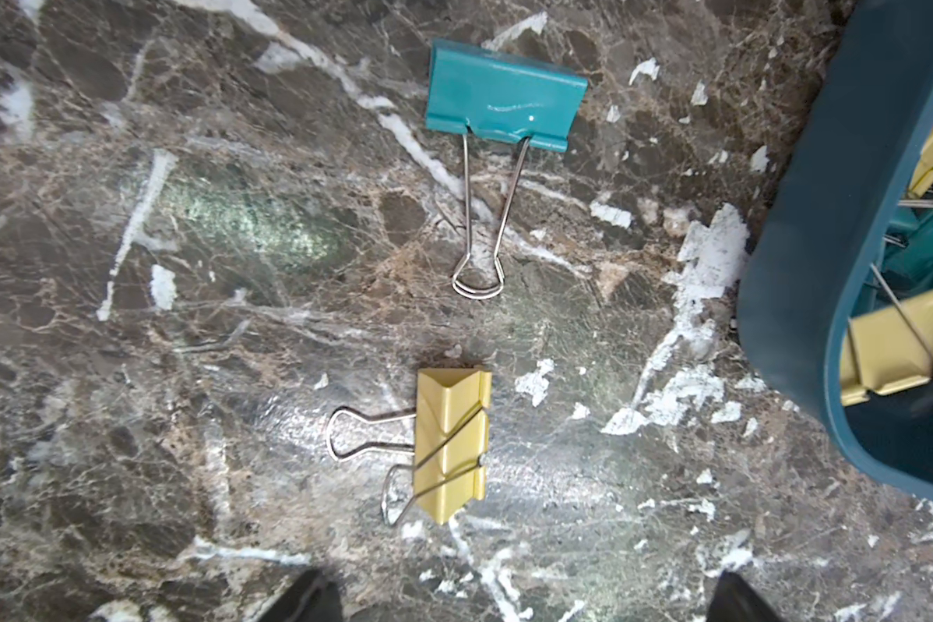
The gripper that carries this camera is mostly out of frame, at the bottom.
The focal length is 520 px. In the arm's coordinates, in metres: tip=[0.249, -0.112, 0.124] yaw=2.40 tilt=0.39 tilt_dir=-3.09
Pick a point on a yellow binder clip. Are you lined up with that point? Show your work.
Yellow binder clip: pixel (451, 418)
Spot straight below the gripper: (445, 406)
Error right in the picture ~ 0.003 m
Error up in the picture ~ -0.004 m
Picture right, in the arm's axes = (cos(yaw), sin(yaw)) = (cos(2.40), sin(2.40)) = (-0.737, 0.675)
Picture up, in the arm's axes = (-sin(yaw), cos(yaw)) = (-0.675, -0.737)
Move = error right * picture right + error up * picture up = 0.003 * (-0.737, 0.675) + (-0.004) * (-0.675, -0.737) = (0.000, 0.005) m
Goal = tip + move = (0.249, -0.112) + (0.000, 0.005) = (0.249, -0.107) m
Distance to move = sqrt(0.000**2 + 0.005**2) = 0.005 m
Lined up (within 0.02 m)? 0.005 < 0.02, so yes
